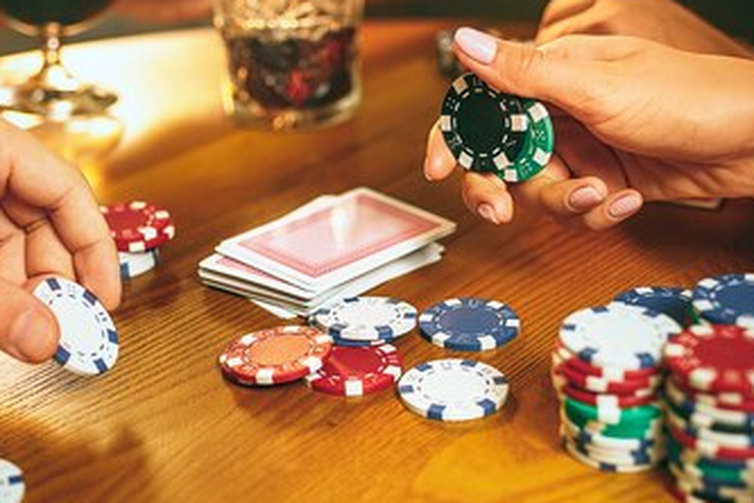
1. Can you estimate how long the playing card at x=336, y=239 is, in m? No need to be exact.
Roughly 0.09 m.
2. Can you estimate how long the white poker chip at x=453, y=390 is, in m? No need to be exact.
Roughly 0.04 m.
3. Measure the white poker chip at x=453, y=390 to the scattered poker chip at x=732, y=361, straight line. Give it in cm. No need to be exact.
Looks like 10 cm.
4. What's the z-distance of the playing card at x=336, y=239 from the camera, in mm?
810 mm.
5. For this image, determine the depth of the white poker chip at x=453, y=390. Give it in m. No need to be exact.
0.70 m.
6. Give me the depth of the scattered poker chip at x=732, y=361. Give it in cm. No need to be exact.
Its depth is about 64 cm.
